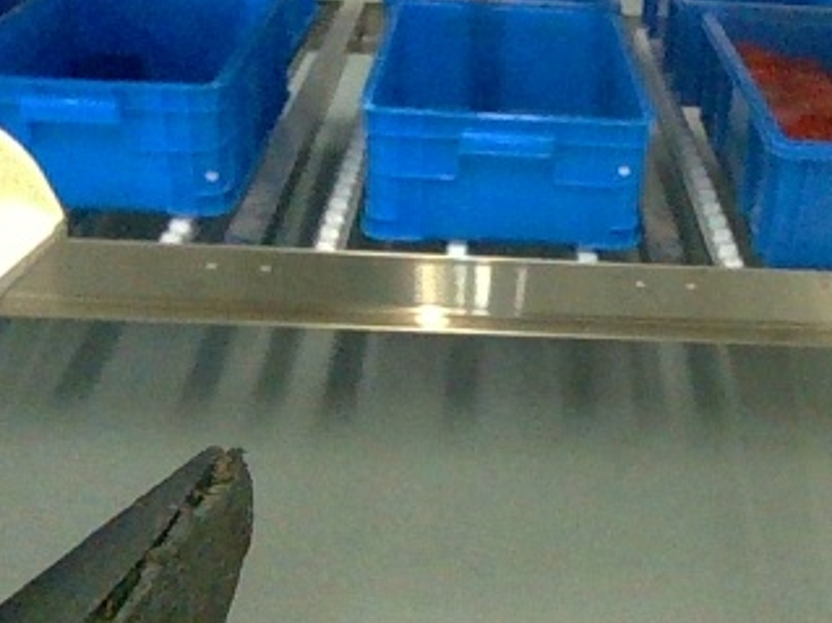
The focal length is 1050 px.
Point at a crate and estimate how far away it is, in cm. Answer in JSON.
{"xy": [522, 82], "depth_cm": 152.4}
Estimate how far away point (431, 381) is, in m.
1.492
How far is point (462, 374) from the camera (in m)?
1.512
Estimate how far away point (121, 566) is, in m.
0.081
